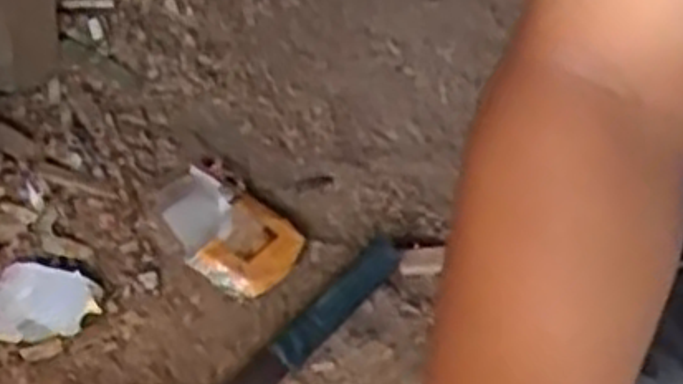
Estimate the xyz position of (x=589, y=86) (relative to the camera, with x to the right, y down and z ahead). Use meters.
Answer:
(0.084, -0.035, 0.382)

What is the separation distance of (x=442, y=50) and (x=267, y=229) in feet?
0.85

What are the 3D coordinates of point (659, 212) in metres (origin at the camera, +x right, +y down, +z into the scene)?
(0.112, 0.008, 0.393)

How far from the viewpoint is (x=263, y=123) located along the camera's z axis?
816mm

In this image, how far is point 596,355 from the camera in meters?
0.37

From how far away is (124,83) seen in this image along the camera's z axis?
821 millimetres

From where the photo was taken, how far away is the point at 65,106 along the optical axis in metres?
0.79

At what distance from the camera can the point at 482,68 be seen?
2.894ft

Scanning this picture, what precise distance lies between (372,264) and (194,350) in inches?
4.97

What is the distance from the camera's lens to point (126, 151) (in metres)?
0.77

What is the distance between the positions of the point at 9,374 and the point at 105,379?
5.9 centimetres

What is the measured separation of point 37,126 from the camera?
30.28 inches

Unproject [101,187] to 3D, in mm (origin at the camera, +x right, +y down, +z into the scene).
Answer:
(-167, -3, 739)

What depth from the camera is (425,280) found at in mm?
715

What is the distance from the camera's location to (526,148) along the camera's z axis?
381mm

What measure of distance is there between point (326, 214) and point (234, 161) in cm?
8.1
